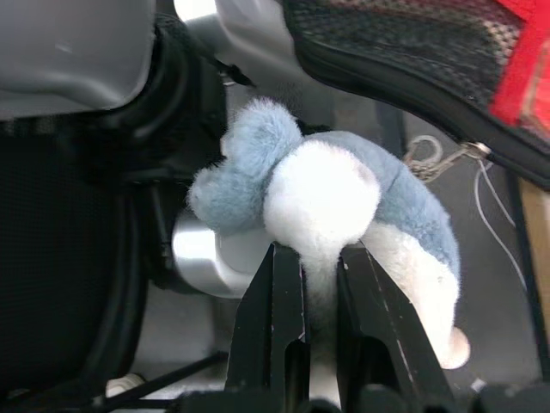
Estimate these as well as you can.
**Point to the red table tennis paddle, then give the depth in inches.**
I can't see the red table tennis paddle here.

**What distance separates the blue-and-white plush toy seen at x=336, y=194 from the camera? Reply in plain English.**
The range from the camera to the blue-and-white plush toy seen at x=336, y=194 is 3.3 inches.

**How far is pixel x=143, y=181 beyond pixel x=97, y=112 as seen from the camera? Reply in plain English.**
Relative to pixel x=97, y=112, pixel x=143, y=181 is further back by 2.2 inches.

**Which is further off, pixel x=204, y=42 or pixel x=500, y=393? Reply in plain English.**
Checking pixel x=204, y=42 against pixel x=500, y=393, the farther from the camera turns out to be pixel x=204, y=42.

